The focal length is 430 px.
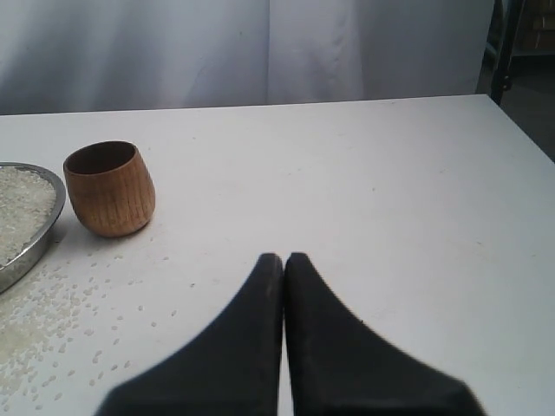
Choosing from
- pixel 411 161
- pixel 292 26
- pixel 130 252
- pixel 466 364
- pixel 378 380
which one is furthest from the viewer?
pixel 292 26

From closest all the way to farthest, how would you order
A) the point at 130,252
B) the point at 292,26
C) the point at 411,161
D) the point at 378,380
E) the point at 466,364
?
the point at 378,380
the point at 466,364
the point at 130,252
the point at 411,161
the point at 292,26

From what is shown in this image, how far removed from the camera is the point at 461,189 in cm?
46.7

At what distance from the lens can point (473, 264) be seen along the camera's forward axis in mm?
373

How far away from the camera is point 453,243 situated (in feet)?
1.294

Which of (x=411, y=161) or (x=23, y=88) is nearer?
(x=411, y=161)

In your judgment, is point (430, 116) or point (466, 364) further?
point (430, 116)

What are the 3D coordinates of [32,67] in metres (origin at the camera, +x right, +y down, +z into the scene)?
(-0.483, -0.244, 0.853)

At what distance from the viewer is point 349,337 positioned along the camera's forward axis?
0.077 m

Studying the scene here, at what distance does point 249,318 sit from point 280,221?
34.7 cm

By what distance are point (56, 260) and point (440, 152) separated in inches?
17.46

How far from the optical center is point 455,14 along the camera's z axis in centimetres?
83.2

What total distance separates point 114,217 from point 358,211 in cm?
23.9

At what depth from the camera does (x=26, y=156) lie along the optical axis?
570 millimetres

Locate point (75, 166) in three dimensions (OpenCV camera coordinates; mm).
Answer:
(-191, -22, 408)

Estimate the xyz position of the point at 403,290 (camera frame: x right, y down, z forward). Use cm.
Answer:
(10.3, 8.2, 35.0)

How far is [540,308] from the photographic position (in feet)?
1.086

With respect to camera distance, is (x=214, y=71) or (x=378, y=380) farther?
(x=214, y=71)

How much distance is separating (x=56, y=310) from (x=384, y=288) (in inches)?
10.47

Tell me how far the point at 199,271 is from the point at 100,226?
10.6 cm

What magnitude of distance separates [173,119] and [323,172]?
272 millimetres

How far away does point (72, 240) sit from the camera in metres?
0.421

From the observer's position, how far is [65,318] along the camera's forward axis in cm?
34.0
